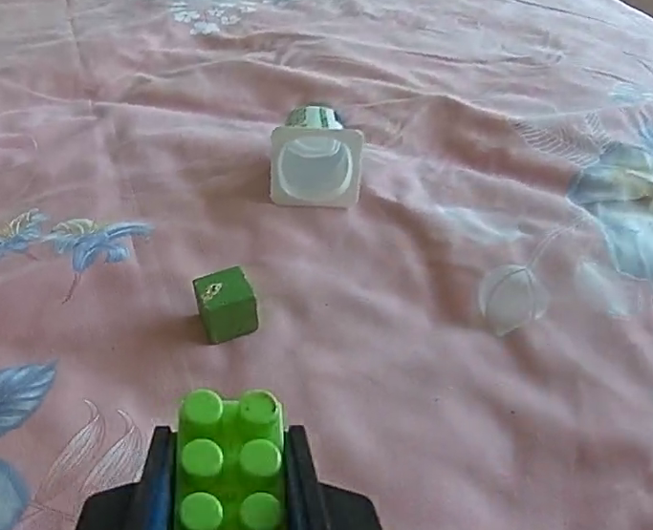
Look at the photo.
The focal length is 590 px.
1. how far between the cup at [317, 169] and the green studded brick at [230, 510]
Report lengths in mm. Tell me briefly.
I get 333 mm.
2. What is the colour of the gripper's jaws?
Black
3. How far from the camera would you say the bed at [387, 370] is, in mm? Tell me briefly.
322 mm.
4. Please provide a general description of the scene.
A gripper with dark jaws holds a bright green studded brick above a pink fabric surface with floral designs. A green cube and an empty, whitish plastic cup lying on its side rest on the fabric ahead of it.
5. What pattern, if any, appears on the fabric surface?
The fabric bears a floral pattern of blue and pale flowers and leaves.
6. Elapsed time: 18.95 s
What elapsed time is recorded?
18.95 s
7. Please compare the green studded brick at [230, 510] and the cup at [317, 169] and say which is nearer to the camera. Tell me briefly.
The green studded brick, it seems.
